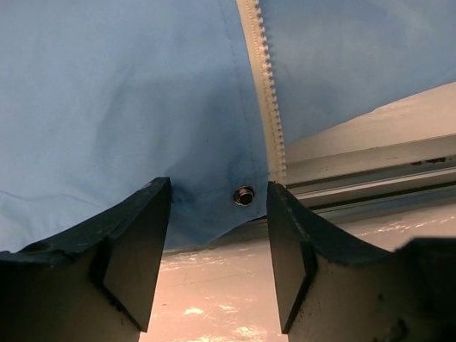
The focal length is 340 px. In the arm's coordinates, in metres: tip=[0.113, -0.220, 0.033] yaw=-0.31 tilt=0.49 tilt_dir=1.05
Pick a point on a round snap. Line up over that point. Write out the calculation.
Round snap: pixel (244, 195)
Where the gripper would land: (215, 181)
Offset right in the picture: about 0.013 m
Offset up in the picture: about -0.009 m
Picture right, in the arm's axes = (cos(yaw), sin(yaw)) = (cos(-0.31), sin(-0.31)) = (0.952, -0.305)
Picture up, in the arm's axes = (-sin(yaw), cos(yaw)) = (0.305, 0.952)
Move = offset right * picture right + offset up * picture up = 0.013 * (0.952, -0.305) + (-0.009) * (0.305, 0.952) = (0.010, -0.013) m
New position = tip + move = (0.113, -0.220) + (0.010, -0.013) = (0.123, -0.233) m
Length of the move = sqrt(0.010^2 + (-0.013)^2) = 0.016 m
Lined up to begin with (within 0.02 m)? 0.016 < 0.02, so yes
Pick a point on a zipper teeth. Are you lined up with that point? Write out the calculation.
Zipper teeth: pixel (263, 94)
Where the gripper would land: (215, 181)
Offset right in the picture: about 0.021 m
Offset up in the picture: about 0.039 m
Picture right, in the arm's axes = (cos(yaw), sin(yaw)) = (cos(-0.31), sin(-0.31)) = (0.952, -0.305)
Picture up, in the arm's axes = (-sin(yaw), cos(yaw)) = (0.305, 0.952)
Move = offset right * picture right + offset up * picture up = 0.021 * (0.952, -0.305) + 0.039 * (0.305, 0.952) = (0.032, 0.031) m
New position = tip + move = (0.113, -0.220) + (0.032, 0.031) = (0.145, -0.189) m
Length of the move = sqrt(0.032^2 + 0.031^2) = 0.045 m
Lined up (within 0.02 m)? 0.045 >= 0.02, so no
